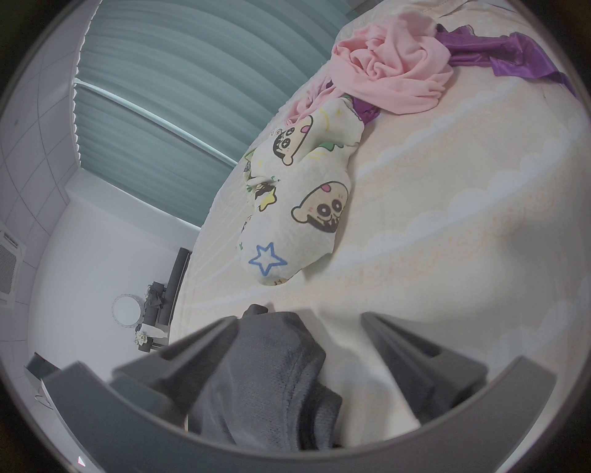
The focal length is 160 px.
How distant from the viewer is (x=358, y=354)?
7.9 cm

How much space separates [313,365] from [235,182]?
2.602 ft

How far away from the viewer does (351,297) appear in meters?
0.099

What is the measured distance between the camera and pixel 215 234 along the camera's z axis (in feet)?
1.910

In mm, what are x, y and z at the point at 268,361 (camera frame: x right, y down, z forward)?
(-18, 87, 94)

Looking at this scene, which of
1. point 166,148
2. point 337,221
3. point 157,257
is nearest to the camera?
point 337,221

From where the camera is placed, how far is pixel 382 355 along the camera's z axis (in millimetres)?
65

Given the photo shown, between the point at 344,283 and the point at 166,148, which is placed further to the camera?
the point at 166,148

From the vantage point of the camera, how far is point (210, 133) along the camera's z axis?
4.059 feet

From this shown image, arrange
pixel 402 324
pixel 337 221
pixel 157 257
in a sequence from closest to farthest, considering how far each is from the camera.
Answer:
pixel 402 324, pixel 337 221, pixel 157 257

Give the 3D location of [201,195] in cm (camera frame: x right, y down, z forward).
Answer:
(-126.1, -56.5, 191.9)

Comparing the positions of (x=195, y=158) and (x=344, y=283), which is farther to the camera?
(x=195, y=158)

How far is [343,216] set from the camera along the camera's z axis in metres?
0.133

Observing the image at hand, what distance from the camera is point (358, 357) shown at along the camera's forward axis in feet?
0.255

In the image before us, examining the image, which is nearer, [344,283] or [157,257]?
[344,283]

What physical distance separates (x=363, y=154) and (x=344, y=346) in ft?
0.554

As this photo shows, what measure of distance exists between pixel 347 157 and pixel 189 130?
5.772 feet

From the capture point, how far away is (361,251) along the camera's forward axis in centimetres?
10.8

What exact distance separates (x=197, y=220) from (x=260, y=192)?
2.691 m

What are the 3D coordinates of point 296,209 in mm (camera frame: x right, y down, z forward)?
(1, -21, 118)

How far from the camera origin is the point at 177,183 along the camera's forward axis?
172.9 centimetres

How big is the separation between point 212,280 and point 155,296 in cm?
223.4

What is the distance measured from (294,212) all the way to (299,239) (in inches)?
0.82
